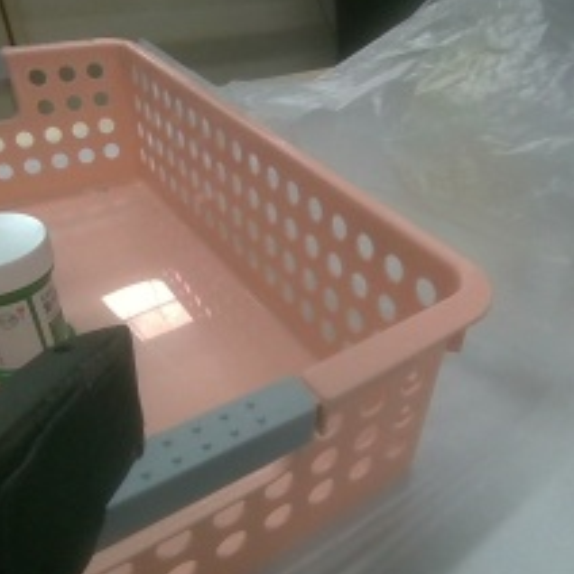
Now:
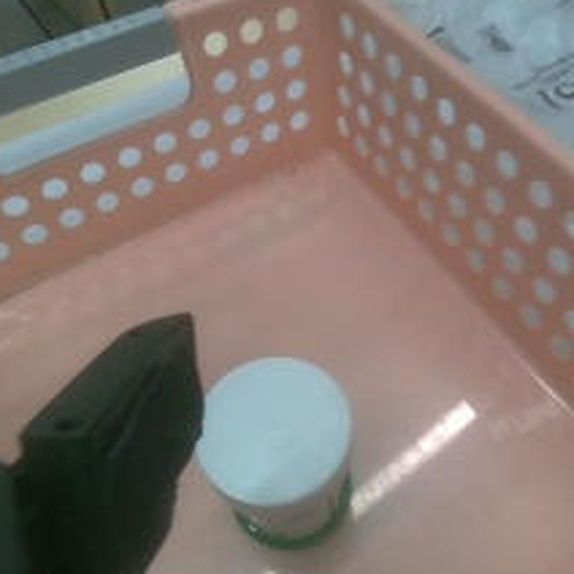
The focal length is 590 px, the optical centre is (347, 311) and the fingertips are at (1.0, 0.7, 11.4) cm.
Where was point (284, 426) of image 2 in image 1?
out of view
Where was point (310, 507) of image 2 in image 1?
[12, 307]
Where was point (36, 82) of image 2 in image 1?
out of view
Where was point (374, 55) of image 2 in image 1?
[158, 96]
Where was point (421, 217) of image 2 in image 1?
[195, 214]
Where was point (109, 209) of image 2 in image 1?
out of view
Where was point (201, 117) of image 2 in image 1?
[26, 131]
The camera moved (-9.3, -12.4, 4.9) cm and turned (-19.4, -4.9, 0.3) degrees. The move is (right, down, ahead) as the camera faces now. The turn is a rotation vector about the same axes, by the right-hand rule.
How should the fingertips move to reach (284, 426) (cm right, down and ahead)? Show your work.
Same point in image 1: out of view, so can't triangulate
Estimated depth ≈ 15.0 cm
Right of the camera = (x − centre x) × depth / focal length = (284 − 347) × 15.0 / 590 = -1.6 cm
Down from the camera = (y − centre y) × depth / focal length = (426 − 311) × 15.0 / 590 = 2.9 cm
From the fingertips = (right, down, depth) − fingertips = (-1.6, 2.9, 15.0) − (1.0, 0.7, 11.4) = (-2.6, 2.2, 3.6) cm
Would closing now pinch that exact spot? no
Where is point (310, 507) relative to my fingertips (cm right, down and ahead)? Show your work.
Same point in image 1: (12, 307)
Lens distortion: small
Without the rotation = (12, 307) rotated by (19.4, 4.9, -0.3) degrees = (58, 105)
Disparity in y = 105 − 507 = -402 px
Pixels from centre = 105 − 311 = -206 px
Depth = (focal length × move down − pixels from centre × move ahead) / disparity = (590 × (-12.4) − (-206) × 4.9) / (-402) = (-7316 − (-1009.4)) / (-402) = -6306.6 / (-402) = 15.7 cm
Right of the camera = (x − centre x) × depth / focal length = (310 − 347) × 15.7 / 590 = -1.0 cm
Down from the camera = (y − centre y) × depth / focal length = (507 − 311) × 15.7 / 590 = 5.2 cm
From the fingertips = (right, down, depth) − fingertips = (-1.0, 5.2, 15.7) − (1.0, 0.7, 11.4) = (-2.0, 4.5, 4.3) cm
Would closing now pinch that exact spot? no
